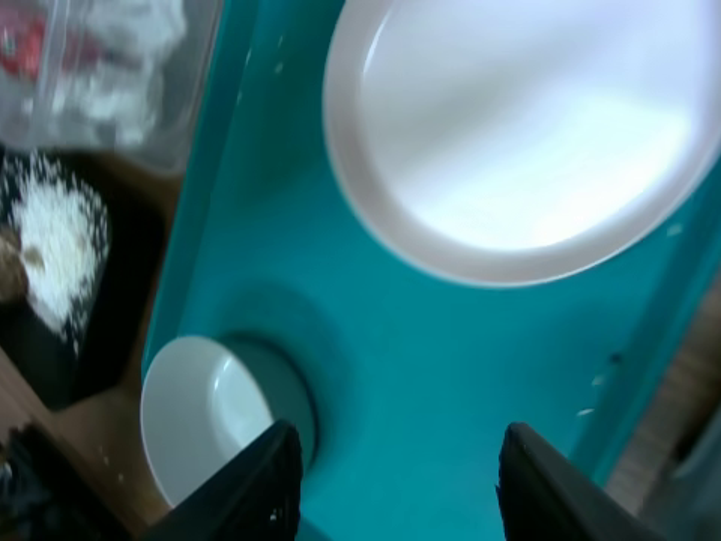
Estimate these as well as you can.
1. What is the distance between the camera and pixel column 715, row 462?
Roughly 0.149 m
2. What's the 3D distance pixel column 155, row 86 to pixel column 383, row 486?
Roughly 0.292 m
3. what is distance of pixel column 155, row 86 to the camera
Roughly 0.331 m
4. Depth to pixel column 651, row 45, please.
Roughly 0.190 m
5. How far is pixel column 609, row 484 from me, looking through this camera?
Roughly 0.214 m
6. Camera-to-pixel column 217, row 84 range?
Roughly 0.322 m
